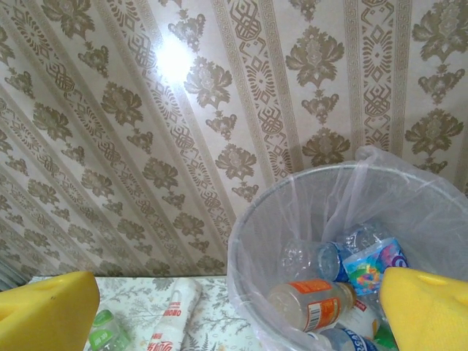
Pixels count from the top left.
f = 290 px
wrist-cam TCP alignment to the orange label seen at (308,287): right by 87 millimetres, down by 195 millimetres
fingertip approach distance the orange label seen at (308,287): 183 millimetres
